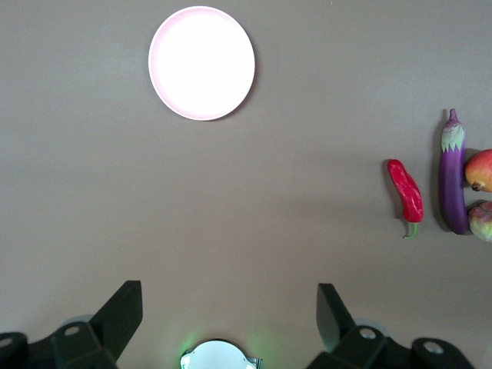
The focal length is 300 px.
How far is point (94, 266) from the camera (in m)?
0.699
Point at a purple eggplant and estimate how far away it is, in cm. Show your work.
Location: (453, 211)
Endpoints: (450, 111), (454, 232)
Size in pixels = √((454 - 450)² + (232 - 111)²) = 121 px
Actual size ≈ 24.4 cm
Depth = focal length · actual size / size in pixels = 300 · 24.4 / 121 = 60.5 cm
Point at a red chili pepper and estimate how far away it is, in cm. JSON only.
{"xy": [405, 184], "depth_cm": 57.6}
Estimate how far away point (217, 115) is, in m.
0.573
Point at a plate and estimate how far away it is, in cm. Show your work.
Location: (201, 53)
Endpoints: (148, 63), (254, 63)
Size in pixels = 254 - 148 = 106 px
Actual size ≈ 19.8 cm
Depth = focal length · actual size / size in pixels = 300 · 19.8 / 106 = 56.0 cm
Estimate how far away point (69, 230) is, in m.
0.678
